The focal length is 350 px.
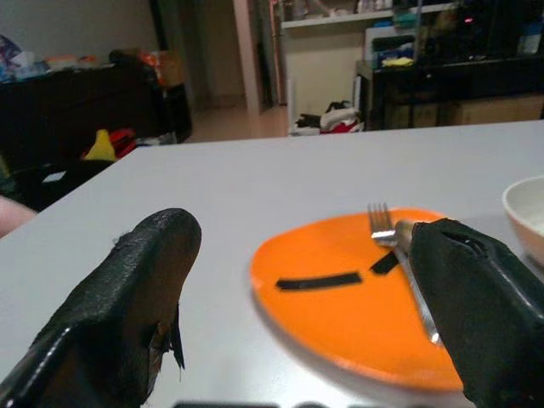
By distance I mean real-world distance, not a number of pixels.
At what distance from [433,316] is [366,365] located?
0.146 metres

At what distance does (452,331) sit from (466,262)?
18 millimetres

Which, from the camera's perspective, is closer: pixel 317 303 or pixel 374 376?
pixel 374 376

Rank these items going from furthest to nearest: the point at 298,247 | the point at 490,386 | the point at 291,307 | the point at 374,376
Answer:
the point at 298,247, the point at 291,307, the point at 374,376, the point at 490,386

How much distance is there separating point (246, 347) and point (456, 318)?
0.204 m

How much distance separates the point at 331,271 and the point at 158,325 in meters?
0.259

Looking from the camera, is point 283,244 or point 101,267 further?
point 283,244

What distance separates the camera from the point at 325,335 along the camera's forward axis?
0.815 ft

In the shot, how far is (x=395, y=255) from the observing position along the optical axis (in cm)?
32.9

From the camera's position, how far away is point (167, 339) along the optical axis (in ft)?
0.256

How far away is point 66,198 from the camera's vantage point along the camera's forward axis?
56.6 centimetres

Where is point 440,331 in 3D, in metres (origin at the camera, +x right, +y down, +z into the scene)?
(0.041, 0.031, 0.086)

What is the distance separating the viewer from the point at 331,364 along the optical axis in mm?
234

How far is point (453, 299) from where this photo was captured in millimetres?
79

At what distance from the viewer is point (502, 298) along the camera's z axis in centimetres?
6.3

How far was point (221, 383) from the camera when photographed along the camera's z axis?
23.1 centimetres

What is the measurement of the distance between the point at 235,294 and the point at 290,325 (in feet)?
0.219

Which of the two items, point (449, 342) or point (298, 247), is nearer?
point (449, 342)

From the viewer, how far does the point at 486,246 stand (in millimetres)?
72

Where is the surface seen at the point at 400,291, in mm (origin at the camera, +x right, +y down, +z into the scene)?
(104, 71, 287)

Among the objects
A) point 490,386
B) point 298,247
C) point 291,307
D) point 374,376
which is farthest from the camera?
point 298,247

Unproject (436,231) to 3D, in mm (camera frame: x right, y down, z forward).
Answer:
(39, 6, 84)

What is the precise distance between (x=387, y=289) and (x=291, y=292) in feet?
0.262
